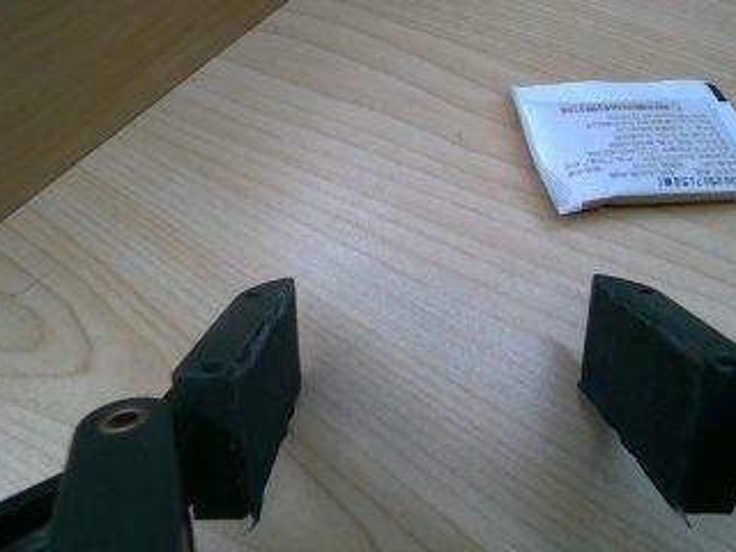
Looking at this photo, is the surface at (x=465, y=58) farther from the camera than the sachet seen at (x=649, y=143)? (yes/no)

Yes.

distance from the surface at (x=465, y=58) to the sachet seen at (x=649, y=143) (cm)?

About 6.4 centimeters.

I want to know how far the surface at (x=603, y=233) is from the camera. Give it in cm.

About 12.1 centimeters.

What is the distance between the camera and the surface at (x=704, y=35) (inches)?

About 6.3 inches.

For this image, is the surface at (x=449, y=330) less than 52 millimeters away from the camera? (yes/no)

No.

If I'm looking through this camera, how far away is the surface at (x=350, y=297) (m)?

About 0.117 meters.

